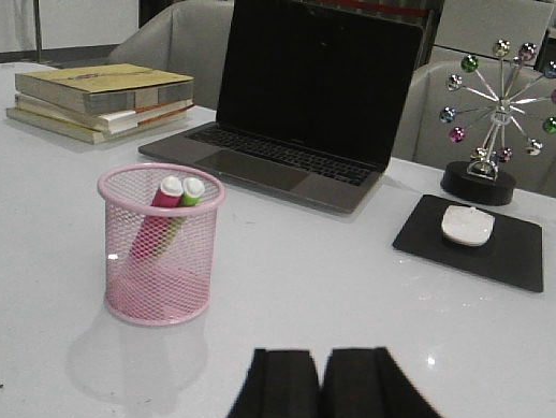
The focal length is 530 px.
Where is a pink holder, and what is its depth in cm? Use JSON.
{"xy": [159, 247], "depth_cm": 36.9}
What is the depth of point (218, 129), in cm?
84.3
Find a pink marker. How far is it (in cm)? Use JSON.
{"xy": [169, 193], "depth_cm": 34.6}
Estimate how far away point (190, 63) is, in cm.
124.3
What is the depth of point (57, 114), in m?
0.73
